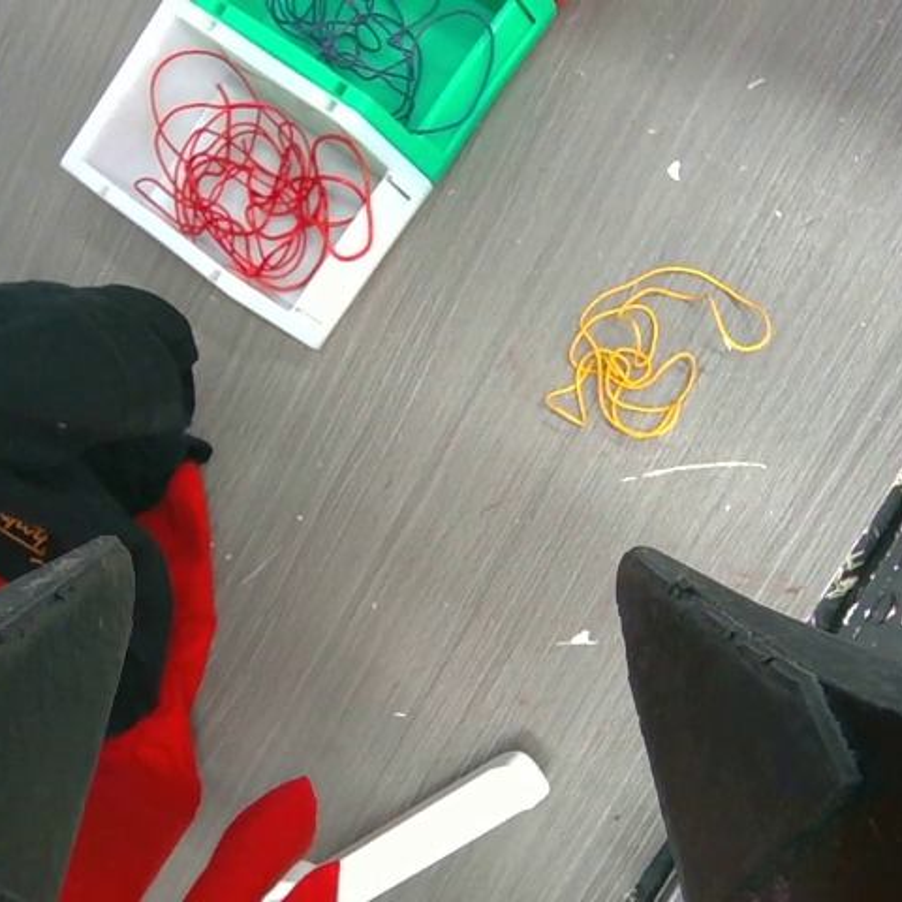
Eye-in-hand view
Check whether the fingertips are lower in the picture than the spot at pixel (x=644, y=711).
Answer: no
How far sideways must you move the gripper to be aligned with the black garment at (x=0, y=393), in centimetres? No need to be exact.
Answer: left by 12
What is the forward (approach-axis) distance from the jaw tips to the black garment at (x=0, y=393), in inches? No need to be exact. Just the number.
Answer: 4
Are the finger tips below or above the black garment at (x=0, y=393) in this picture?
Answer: below
